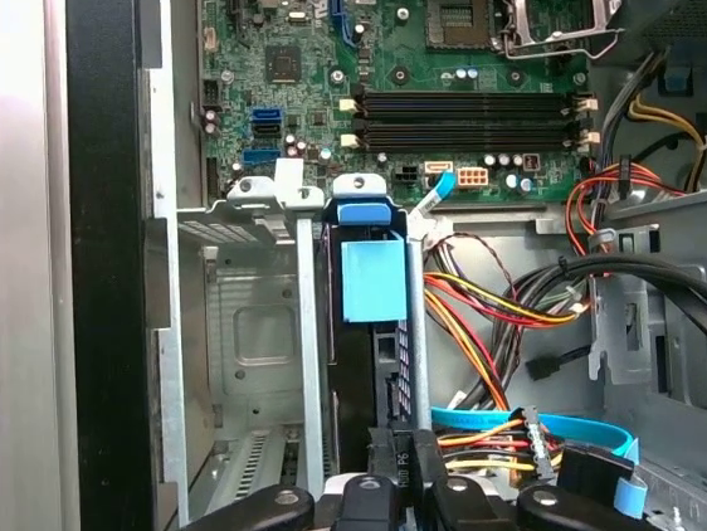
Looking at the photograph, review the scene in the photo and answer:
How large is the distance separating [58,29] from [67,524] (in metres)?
0.301

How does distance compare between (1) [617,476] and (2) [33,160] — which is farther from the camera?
(2) [33,160]

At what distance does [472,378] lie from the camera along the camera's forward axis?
0.317m

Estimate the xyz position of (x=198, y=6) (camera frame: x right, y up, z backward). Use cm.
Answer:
(-9.3, 15.5, -29.9)

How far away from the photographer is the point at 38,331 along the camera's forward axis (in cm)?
30.5

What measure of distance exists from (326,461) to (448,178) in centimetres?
15.7

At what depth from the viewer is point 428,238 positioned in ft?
1.001

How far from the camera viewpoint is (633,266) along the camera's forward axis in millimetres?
247

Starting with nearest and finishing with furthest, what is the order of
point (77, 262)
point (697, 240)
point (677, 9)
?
1. point (77, 262)
2. point (697, 240)
3. point (677, 9)

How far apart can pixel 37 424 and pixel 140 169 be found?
0.242 metres

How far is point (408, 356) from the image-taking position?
169 millimetres

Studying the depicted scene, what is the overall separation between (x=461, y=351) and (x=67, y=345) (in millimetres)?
242

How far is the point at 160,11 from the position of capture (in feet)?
0.484

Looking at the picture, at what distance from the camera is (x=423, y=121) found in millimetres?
303

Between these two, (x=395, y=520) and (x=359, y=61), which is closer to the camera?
(x=395, y=520)

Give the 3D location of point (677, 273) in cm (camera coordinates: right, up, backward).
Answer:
(15.3, -0.4, -22.7)

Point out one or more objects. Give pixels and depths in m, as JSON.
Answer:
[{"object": "disk", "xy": [374, 317], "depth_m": 0.161}]

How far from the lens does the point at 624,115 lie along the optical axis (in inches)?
12.01
